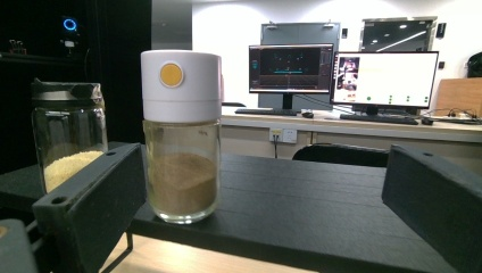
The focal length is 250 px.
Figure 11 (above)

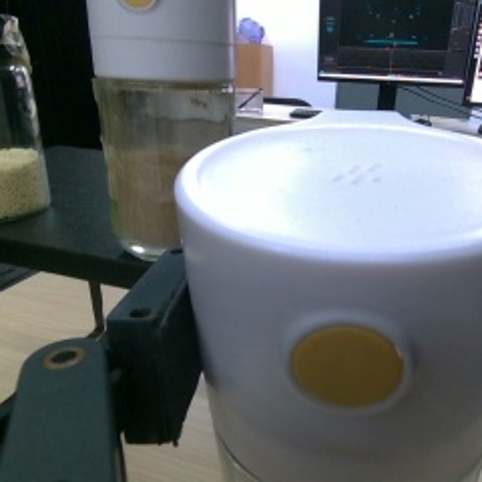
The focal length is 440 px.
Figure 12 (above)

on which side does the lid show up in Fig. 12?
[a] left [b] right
b
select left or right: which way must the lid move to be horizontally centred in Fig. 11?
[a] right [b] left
a
